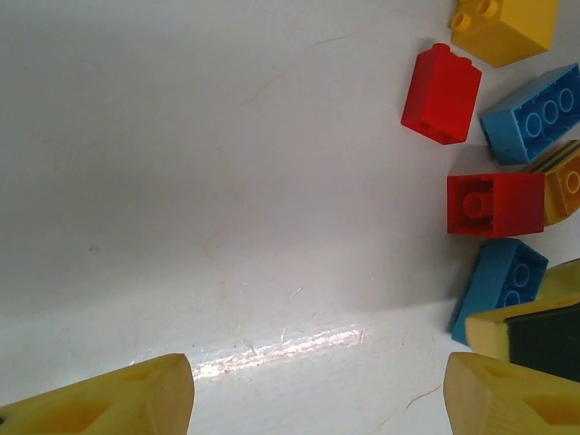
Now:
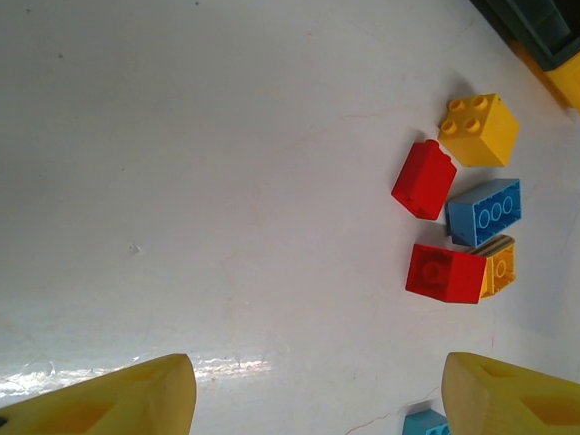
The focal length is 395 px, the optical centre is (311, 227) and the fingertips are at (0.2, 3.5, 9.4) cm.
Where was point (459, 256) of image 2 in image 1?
[502, 178]
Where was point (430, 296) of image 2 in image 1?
[477, 234]
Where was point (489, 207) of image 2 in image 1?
[538, 109]
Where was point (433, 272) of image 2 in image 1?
[476, 205]
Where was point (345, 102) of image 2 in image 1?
[312, 27]
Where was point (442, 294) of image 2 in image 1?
[490, 229]
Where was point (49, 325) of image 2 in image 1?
[25, 347]
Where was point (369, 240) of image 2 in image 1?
[384, 184]
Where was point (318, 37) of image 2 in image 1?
out of view
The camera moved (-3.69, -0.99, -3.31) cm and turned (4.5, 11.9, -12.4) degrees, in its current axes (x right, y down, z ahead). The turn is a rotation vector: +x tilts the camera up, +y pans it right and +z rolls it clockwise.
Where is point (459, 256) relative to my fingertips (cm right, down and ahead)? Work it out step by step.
Match in image 1: (502, 178)
Lens distortion: small
With the camera's turn undone = (502, 178) rotated by (-4.5, -11.9, 12.4) degrees = (411, 242)
Parallax in x = 411 - 459 = -48 px
Pixels from centre = 411 - 311 = 100 px
Depth = (focal length * move right - pixels from centre * move ahead) / parallax = (395 * (-3.69) - 100 * (-3.31)) / (-48) = (-1457.55 - (-331)) / (-48) = -1126.55 / (-48) = 23.5 cm
Right of the camera = (x - centre x) * depth / focal length = (459 - 311) * 23.5 / 395 = 8.8 cm
Down from the camera = (y - centre y) * depth / focal length = (256 - 227) * 23.5 / 395 = 1.7 cm
From the fingertips = (right, down, depth) - fingertips = (8.8, 1.7, 23.5) - (0.2, 3.5, 9.4) = (8.6, -1.8, 14.1) cm
If I closed now, would that point be between the fingertips? no
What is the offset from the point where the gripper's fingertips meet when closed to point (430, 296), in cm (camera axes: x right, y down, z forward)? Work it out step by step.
Match in image 1: (477, 234)
Lens distortion: small
With the camera's turn undone = (477, 234) rotated by (-4.5, -11.9, 12.4) degrees = (380, 289)
Parallax in x = 380 - 430 = -50 px
Pixels from centre = 380 - 311 = 69 px
Depth = (focal length * move right - pixels from centre * move ahead) / parallax = (395 * (-3.69) - 69 * (-3.31)) / (-50) = (-1457.55 - (-228.39)) / (-50) = -1229.16 / (-50) = 24.6 cm
Right of the camera = (x - centre x) * depth / focal length = (430 - 311) * 24.6 / 395 = 7.4 cm
Down from the camera = (y - centre y) * depth / focal length = (296 - 227) * 24.6 / 395 = 4.3 cm
From the fingertips = (right, down, depth) - fingertips = (7.4, 4.3, 24.6) - (0.2, 3.5, 9.4) = (7.2, 0.8, 15.2) cm
If I closed now, would that point be between the fingertips? no
